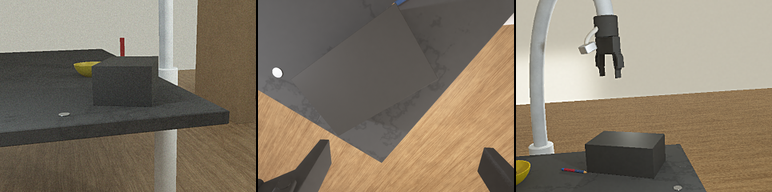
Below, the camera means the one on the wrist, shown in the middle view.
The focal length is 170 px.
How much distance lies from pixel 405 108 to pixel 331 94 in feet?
0.589

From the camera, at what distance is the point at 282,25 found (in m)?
0.349

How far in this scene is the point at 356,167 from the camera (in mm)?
1308

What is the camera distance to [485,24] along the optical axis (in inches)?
12.90

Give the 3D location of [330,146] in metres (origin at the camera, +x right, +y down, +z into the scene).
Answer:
(-0.417, 0.384, 1.252)

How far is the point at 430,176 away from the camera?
51.07 inches

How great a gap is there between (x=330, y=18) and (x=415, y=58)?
20.1 cm

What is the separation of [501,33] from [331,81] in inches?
40.42

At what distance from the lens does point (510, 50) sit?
953 mm

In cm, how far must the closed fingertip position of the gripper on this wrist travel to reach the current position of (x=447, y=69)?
30.3

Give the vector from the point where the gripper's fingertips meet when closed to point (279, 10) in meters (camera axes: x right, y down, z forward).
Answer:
(-0.228, -0.209, 0.239)

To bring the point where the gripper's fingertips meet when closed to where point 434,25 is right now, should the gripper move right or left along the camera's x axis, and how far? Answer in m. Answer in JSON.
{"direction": "right", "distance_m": 0.085}

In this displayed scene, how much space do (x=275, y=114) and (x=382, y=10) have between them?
1193 millimetres

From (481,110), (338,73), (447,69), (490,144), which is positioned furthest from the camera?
(490,144)

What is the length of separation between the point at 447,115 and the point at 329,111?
960 millimetres

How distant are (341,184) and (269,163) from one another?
60.1cm

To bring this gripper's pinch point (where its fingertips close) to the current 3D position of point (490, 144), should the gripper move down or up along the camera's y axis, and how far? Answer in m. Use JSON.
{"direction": "down", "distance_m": 0.309}

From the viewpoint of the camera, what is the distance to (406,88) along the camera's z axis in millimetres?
286

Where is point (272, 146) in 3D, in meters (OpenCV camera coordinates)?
(-0.872, 0.389, 1.280)

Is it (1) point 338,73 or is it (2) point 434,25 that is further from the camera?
(2) point 434,25

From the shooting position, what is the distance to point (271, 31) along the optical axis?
1.161ft

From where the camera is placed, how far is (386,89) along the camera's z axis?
288 millimetres

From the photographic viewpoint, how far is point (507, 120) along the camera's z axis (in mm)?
1103

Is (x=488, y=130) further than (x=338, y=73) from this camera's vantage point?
Yes

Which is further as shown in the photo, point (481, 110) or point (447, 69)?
point (481, 110)

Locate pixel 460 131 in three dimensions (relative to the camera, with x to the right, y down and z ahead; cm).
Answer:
(51.8, 24.7, 115.0)

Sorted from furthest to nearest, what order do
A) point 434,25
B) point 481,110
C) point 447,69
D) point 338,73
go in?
point 481,110 → point 447,69 → point 434,25 → point 338,73
